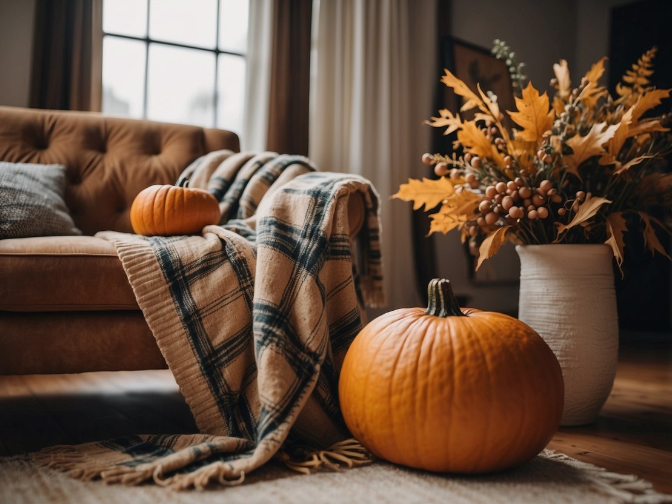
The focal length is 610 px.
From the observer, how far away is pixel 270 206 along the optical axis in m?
1.26

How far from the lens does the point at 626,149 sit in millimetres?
1428

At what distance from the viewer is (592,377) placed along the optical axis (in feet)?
4.44

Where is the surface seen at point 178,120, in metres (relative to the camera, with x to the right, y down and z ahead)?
(-0.74, -0.61, 2.83)

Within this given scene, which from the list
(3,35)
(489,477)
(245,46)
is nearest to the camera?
(489,477)

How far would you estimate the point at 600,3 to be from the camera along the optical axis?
4.13 m

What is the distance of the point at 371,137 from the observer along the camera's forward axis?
308 cm

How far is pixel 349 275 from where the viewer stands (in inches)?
50.2

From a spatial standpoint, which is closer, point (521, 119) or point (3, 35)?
point (521, 119)

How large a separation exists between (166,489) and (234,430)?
0.26 metres

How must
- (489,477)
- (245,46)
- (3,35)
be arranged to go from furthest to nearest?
(245,46), (3,35), (489,477)

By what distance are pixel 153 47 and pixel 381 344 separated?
2.27 meters

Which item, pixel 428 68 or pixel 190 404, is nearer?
pixel 190 404

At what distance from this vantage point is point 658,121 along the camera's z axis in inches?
51.6

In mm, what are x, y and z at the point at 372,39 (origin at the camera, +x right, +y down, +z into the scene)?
(184, -1079, 3084)

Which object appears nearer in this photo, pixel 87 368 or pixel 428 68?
pixel 87 368

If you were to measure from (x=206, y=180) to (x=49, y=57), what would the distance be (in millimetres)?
1033

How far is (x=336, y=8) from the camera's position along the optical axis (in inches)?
119

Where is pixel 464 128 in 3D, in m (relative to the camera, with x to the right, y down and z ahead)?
(0.29, -0.28, 1.39)

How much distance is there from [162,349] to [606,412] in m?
1.09

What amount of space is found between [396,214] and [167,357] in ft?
6.93

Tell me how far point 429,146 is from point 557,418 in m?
2.52

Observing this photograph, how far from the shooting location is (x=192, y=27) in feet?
9.46
